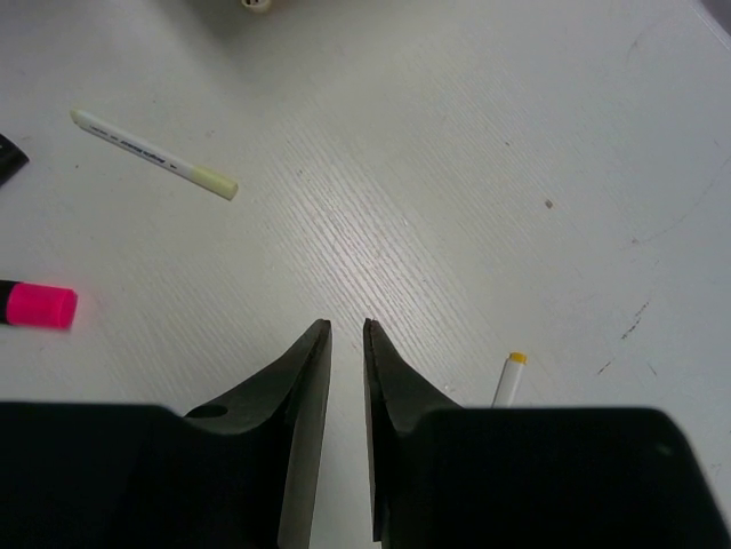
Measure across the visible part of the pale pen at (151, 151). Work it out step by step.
Actual size ≈ 12.7 cm
Edge pixels: (70, 112), (235, 193)
Size in the image = sqrt((235 - 70)^2 + (193 - 112)^2) = 184 px
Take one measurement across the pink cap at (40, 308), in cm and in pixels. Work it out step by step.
Actual size ≈ 2.7 cm
Edge pixels: (39, 327), (43, 285)
Size in the image = sqrt((43 - 39)^2 + (327 - 285)^2) = 42 px
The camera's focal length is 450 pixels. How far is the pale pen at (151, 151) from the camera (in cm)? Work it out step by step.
Depth = focal length * actual size / size in the image = 450 * 12.7 / 184 = 31.1 cm
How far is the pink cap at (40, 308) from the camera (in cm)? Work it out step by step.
Depth = focal length * actual size / size in the image = 450 * 2.7 / 42 = 28.9 cm
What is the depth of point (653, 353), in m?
0.331
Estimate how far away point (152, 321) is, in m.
0.297
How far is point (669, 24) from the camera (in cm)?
37.2
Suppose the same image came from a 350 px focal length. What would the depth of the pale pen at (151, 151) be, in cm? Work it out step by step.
Depth = focal length * actual size / size in the image = 350 * 12.7 / 184 = 24.2 cm
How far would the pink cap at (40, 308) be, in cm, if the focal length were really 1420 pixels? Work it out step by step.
Depth = focal length * actual size / size in the image = 1420 * 2.7 / 42 = 91.3 cm
